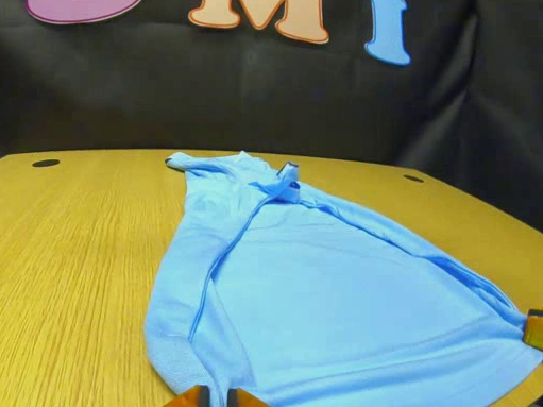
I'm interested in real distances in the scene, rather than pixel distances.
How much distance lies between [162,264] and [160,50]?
23.34 inches

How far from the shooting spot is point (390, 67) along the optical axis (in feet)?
2.64

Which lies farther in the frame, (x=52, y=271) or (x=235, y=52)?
(x=235, y=52)

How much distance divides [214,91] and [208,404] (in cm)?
70.7

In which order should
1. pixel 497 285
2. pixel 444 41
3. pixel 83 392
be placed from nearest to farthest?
1. pixel 83 392
2. pixel 497 285
3. pixel 444 41

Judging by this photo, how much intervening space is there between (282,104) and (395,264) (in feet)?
1.88

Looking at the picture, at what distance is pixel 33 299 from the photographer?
0.599 ft

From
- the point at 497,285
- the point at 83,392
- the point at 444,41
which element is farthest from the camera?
the point at 444,41

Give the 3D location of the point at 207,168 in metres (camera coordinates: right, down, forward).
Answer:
(-0.096, -0.063, 0.512)

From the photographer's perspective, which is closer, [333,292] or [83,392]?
[83,392]

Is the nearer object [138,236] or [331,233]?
[138,236]

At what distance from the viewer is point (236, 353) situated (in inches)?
6.49

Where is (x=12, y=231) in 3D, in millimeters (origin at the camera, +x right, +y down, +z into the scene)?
(-259, 21, 269)

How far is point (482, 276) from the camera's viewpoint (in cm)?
28.1

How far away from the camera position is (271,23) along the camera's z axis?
0.67 metres

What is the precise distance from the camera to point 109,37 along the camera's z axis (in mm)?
582

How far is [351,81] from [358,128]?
0.14 meters

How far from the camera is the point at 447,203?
1.948 feet

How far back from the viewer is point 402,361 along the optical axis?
0.578ft

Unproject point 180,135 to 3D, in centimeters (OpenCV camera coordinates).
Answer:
(-19.6, -17.7, 72.4)

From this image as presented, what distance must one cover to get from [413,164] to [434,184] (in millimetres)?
205

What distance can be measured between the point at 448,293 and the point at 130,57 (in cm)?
71.7

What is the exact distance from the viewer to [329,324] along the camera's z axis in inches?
8.16
